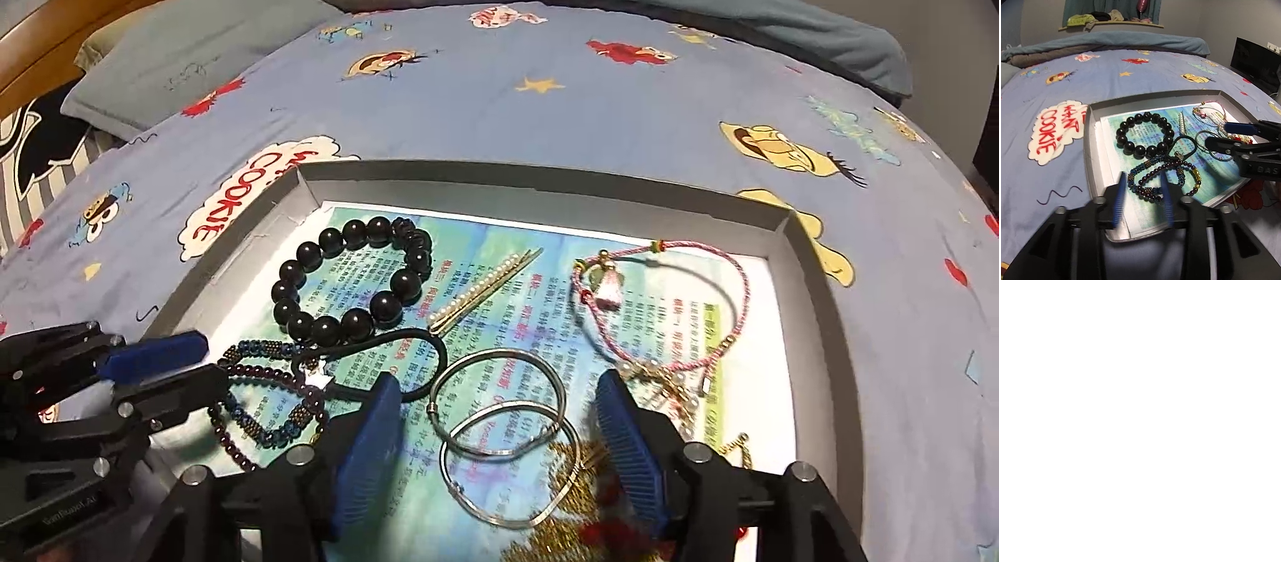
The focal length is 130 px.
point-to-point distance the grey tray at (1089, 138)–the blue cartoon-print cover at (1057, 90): 249 mm
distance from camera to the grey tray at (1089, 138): 158 mm
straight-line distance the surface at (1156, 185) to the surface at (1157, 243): 64 mm
